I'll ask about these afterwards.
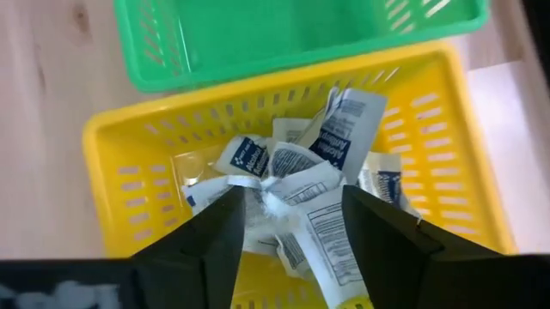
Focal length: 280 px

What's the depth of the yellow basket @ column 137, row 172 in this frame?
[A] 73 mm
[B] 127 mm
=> [B]
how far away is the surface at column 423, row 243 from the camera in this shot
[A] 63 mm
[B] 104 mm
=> [A]
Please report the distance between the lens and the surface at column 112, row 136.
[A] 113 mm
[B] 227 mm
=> [A]
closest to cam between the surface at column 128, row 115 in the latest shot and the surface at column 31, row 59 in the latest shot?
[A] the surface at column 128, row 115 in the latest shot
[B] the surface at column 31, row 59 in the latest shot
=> [A]
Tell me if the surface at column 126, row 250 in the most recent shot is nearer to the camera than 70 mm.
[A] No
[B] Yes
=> [A]
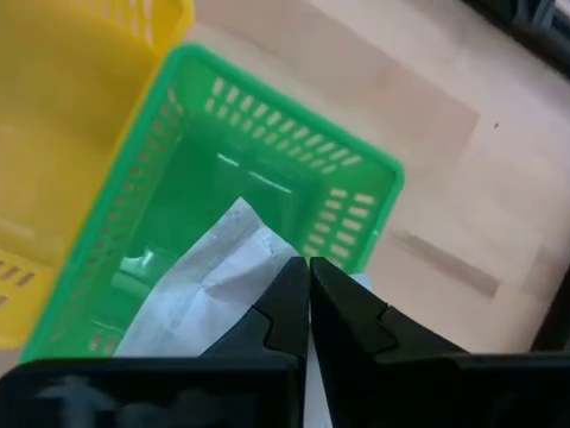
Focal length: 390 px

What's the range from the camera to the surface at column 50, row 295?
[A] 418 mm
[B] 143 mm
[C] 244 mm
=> [B]
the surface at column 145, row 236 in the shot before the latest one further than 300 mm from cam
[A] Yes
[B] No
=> [B]
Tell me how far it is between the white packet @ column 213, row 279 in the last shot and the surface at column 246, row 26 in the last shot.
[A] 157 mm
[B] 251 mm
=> [A]
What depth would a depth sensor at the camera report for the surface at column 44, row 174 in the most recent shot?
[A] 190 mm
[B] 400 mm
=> [A]
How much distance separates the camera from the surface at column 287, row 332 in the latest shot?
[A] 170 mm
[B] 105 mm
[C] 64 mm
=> [C]
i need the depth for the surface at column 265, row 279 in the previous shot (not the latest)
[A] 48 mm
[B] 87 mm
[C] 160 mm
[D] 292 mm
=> [C]
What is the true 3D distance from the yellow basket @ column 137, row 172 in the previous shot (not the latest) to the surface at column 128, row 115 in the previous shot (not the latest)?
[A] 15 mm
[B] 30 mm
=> [B]
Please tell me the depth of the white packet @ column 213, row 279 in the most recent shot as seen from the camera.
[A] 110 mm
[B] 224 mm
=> [A]
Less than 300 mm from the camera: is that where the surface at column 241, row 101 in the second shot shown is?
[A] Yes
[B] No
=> [A]
